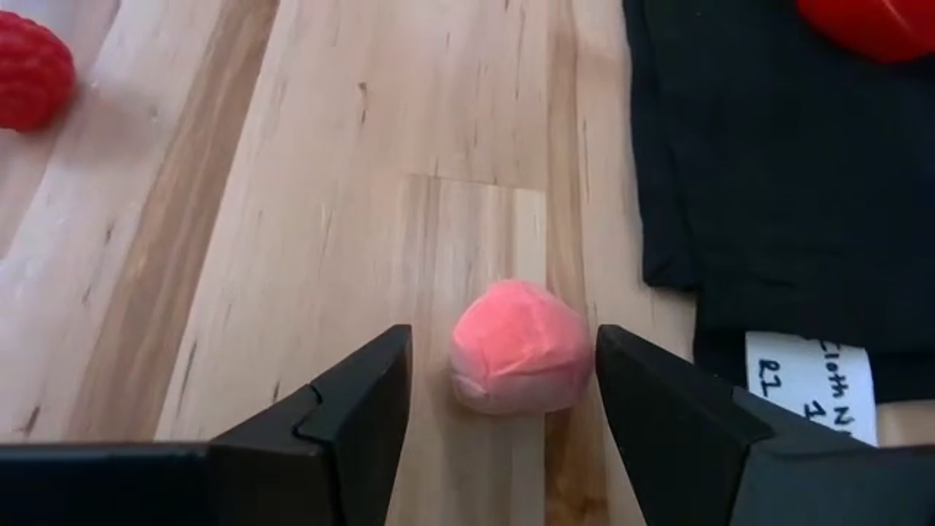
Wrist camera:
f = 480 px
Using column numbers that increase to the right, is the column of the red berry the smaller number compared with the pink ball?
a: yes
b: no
a
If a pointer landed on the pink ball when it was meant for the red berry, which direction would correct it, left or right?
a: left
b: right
a
